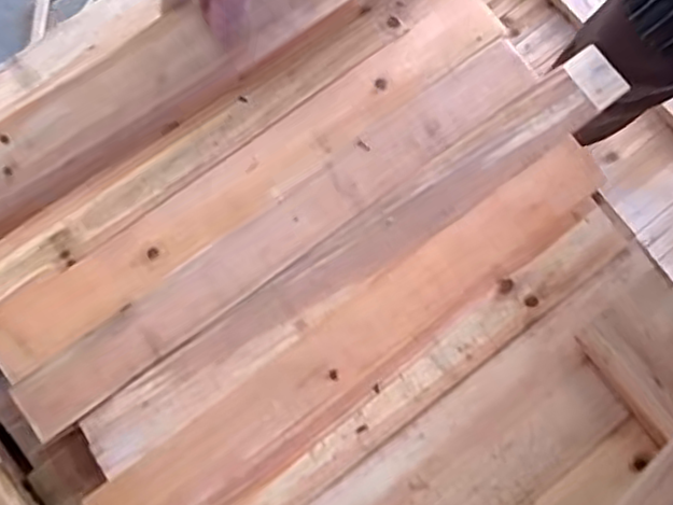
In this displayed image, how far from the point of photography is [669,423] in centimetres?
54.5

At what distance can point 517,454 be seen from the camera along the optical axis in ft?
1.85

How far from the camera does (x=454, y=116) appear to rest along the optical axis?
619mm

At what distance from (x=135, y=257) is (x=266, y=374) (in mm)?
141

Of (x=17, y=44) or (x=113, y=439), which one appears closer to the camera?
(x=113, y=439)

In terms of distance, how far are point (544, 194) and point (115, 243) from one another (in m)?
0.35

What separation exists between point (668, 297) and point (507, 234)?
142mm

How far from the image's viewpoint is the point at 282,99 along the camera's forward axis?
615 mm

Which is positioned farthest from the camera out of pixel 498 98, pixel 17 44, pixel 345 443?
pixel 17 44

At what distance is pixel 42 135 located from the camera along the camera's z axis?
0.57 metres

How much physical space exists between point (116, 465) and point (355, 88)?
0.36 meters

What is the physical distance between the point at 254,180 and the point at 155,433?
0.21 meters

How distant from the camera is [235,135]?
0.61 metres

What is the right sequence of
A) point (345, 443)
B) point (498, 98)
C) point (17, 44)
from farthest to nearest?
point (17, 44)
point (498, 98)
point (345, 443)

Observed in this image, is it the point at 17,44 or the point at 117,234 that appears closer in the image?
the point at 117,234

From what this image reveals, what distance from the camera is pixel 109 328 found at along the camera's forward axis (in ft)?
1.90

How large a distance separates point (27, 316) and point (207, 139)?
0.20m

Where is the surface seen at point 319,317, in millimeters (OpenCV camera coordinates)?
(-14, 51, 583)

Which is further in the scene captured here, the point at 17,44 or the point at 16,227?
the point at 17,44

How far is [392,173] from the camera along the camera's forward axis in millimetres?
610

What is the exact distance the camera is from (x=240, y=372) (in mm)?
574

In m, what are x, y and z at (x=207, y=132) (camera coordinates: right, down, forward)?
(-0.107, -0.099, 0.608)

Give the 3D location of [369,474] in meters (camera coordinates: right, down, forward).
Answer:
(0.026, 0.170, 0.560)
